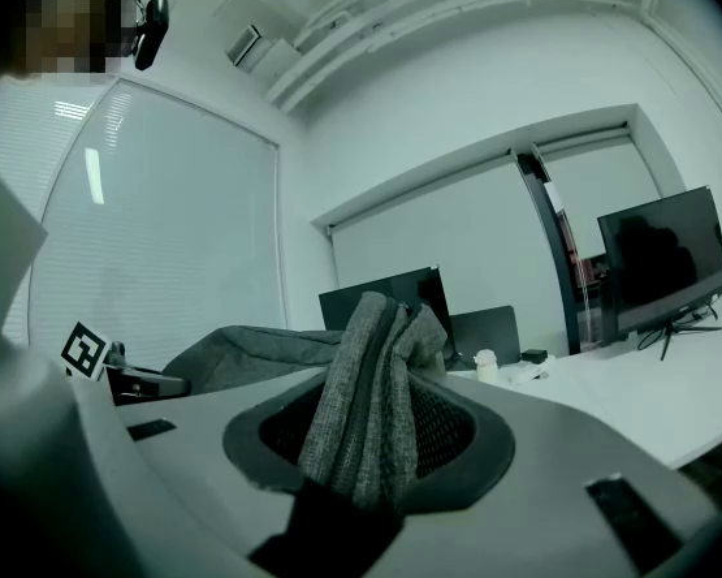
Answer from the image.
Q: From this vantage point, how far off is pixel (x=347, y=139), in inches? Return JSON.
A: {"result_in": 45.5}
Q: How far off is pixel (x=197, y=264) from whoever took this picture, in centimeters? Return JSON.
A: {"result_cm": 74.1}
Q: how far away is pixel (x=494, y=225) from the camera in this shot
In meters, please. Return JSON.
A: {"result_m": 0.809}
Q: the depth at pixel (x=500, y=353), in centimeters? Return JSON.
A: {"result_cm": 65.0}
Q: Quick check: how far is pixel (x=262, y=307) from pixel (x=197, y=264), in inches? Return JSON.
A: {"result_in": 15.0}
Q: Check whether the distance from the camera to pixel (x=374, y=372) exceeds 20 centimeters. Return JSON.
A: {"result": false}
